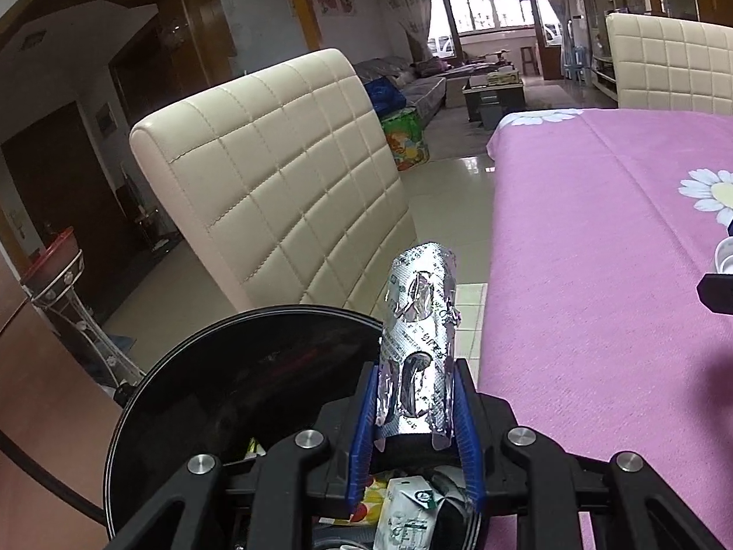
* **nearer item, the black trash bin at (x=257, y=374) vs the silver foil wrapper at (x=415, y=364):** silver foil wrapper
* **grip width for the silver foil wrapper at (x=415, y=364) (cm):** 2.4
* **line length the silver foil wrapper at (x=415, y=364) to the black trash bin at (x=257, y=374) (cm):** 17.9
